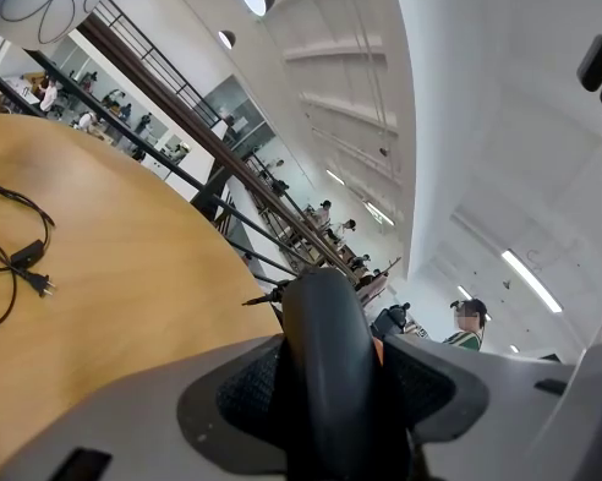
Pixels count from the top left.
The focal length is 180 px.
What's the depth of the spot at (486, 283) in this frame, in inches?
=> 120.9 in
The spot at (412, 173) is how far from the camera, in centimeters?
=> 161.4 cm
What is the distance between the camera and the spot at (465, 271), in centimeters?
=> 363.4 cm
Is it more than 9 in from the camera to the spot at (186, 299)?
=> yep
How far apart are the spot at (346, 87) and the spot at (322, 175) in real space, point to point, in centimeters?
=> 334.2 cm
